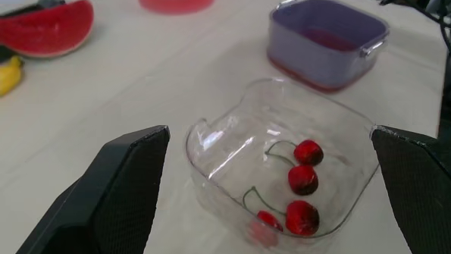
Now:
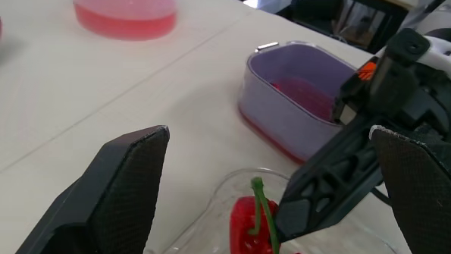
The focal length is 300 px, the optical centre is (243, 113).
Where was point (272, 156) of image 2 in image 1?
[295, 86]
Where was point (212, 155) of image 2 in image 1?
[248, 88]
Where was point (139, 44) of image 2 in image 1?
[187, 17]
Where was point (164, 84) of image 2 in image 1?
[209, 44]
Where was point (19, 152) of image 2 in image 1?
[117, 92]
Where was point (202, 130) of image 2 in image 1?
[239, 72]
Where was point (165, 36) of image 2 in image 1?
[207, 9]
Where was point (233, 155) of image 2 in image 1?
[263, 87]
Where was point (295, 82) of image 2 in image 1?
[315, 32]
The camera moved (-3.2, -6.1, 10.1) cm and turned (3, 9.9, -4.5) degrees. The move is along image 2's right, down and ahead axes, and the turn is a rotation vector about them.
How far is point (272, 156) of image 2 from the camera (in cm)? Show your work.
Same point in image 1: (295, 86)
Lens distortion: small
With the camera's turn undone = (295, 86) rotated by (-3, -9.9, 4.5) degrees = (244, 104)
Shift in y = 104 - 156 = -52 px
Pixels from centre = 104 - 113 = -9 px
Depth = (focal length * move down - pixels from centre * move ahead) / shift = (300 * (-6.1) - (-9) * 10.1) / (-52) = (-1830 - (-90.9)) / (-52) = -1739.1 / (-52) = 33.4 cm
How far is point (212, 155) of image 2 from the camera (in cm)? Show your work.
Same point in image 1: (248, 88)
Lens distortion: small
With the camera's turn undone = (248, 88) rotated by (-3, -9.9, 4.5) degrees = (197, 102)
Shift in y = 102 - 155 = -53 px
Pixels from centre = 102 - 113 = -11 px
Depth = (focal length * move down - pixels from centre * move ahead) / shift = (300 * (-6.1) - (-11) * 10.1) / (-53) = (-1830 - (-111.1)) / (-53) = -1718.9 / (-53) = 32.4 cm
